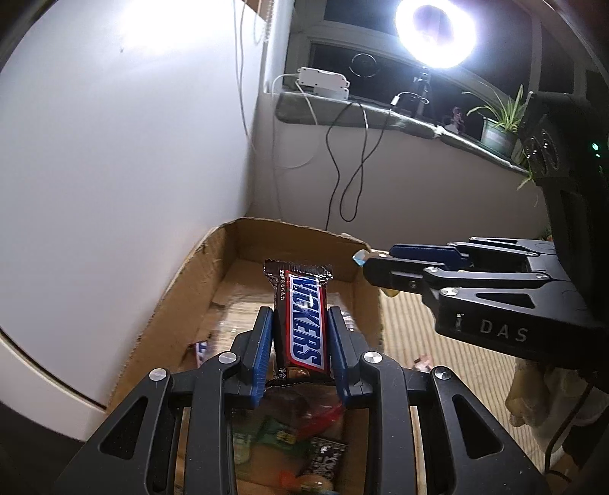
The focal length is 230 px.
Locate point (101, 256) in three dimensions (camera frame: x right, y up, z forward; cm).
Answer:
(-16.5, -0.3, 14.4)

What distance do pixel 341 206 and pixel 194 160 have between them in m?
0.458

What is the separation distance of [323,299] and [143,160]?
0.208m

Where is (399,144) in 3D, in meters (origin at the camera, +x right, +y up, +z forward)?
(0.258, 0.283, 0.523)

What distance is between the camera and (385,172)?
576mm

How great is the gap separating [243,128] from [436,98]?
3.993 ft

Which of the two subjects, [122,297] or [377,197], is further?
[377,197]

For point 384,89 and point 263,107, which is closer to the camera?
point 263,107

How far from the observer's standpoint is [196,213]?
0.333m

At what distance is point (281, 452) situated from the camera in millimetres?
133

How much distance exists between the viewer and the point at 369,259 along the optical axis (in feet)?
0.475

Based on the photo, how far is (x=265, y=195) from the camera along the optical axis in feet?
2.162

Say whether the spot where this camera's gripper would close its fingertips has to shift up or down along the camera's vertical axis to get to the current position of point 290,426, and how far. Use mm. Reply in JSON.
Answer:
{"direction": "down", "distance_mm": 97}

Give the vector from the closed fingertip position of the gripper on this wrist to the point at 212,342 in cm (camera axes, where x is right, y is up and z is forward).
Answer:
(-6.4, -3.1, 2.4)

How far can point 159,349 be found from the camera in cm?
15.4

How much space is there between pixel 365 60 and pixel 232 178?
5.811ft

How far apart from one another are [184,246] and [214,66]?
27.2 centimetres

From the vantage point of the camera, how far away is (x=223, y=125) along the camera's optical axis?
13.94 inches

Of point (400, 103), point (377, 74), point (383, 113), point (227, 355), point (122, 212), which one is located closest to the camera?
point (227, 355)

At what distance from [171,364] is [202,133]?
0.299 m

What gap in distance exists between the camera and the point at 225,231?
0.259m

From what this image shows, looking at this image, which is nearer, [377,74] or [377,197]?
[377,197]

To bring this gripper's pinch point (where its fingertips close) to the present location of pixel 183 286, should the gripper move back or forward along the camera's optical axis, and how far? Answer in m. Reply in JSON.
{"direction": "forward", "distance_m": 0.062}

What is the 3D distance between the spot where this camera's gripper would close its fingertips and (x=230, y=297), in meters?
0.139

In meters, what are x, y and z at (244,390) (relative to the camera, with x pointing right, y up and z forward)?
(-0.019, -0.046, 0.068)

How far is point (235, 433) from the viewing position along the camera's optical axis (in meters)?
0.139

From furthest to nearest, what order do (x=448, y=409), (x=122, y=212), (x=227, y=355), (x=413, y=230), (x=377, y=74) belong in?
1. (x=377, y=74)
2. (x=413, y=230)
3. (x=122, y=212)
4. (x=227, y=355)
5. (x=448, y=409)
